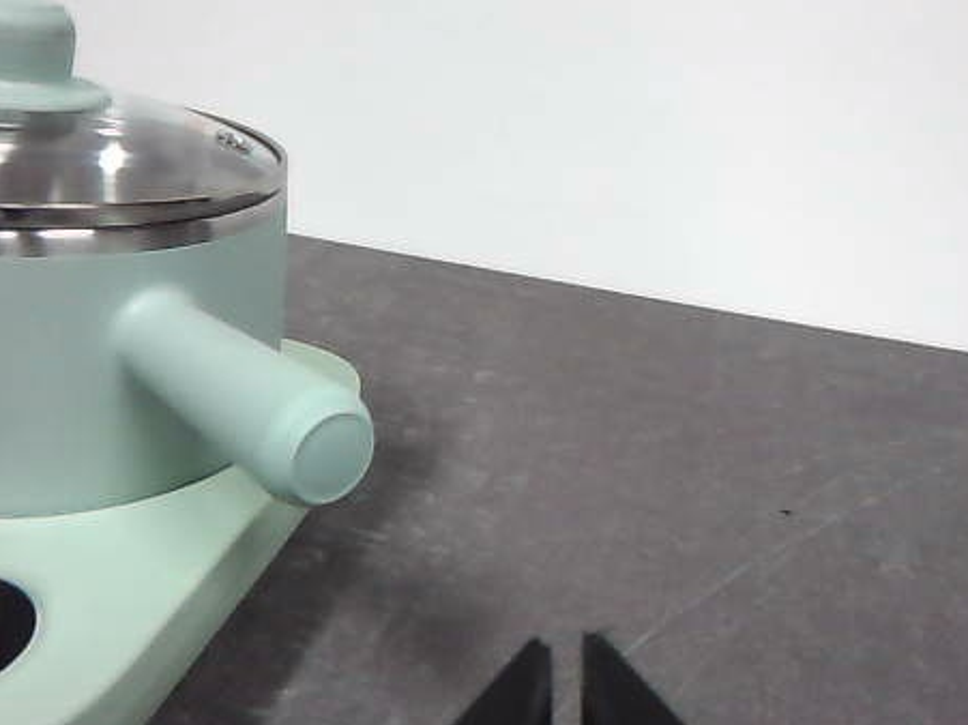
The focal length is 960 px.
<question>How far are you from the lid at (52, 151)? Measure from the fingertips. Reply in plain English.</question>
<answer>I'd put it at 23.4 cm.</answer>
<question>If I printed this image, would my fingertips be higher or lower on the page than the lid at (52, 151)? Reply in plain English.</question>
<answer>The fingertips are lower in the image.</answer>
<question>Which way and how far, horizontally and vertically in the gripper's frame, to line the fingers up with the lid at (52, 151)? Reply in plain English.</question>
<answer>Shift 14.3 cm to the left and 4.9 cm up.</answer>
